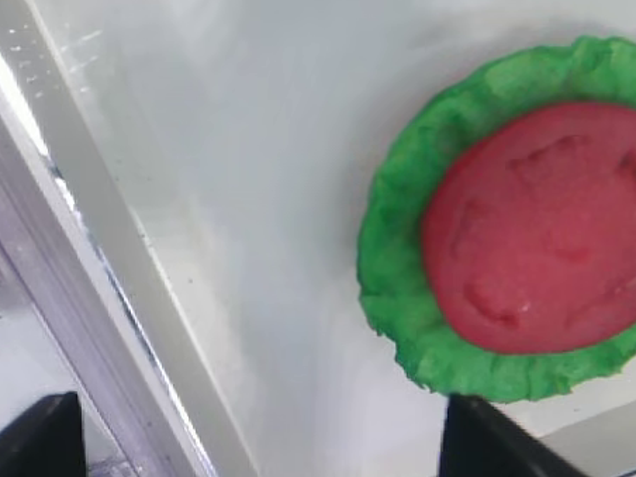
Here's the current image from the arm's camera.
Input: from the fingertips, is the tomato slice under 22 centimetres away
Reply YES or NO.
Output: YES
